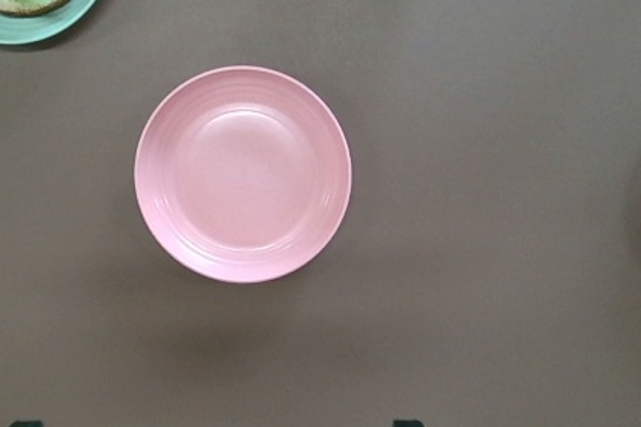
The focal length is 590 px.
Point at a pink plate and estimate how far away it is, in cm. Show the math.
Location: (242, 173)
Edge pixels: (134, 174), (351, 174)
Apparent size = 351 - 134 = 217 px
Actual size ≈ 20.0 cm
Depth = focal length × actual size / apparent size = 590 × 20.0 / 217 = 54.4 cm
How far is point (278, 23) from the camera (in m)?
0.544
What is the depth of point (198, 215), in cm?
56.6
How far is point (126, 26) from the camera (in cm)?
55.0
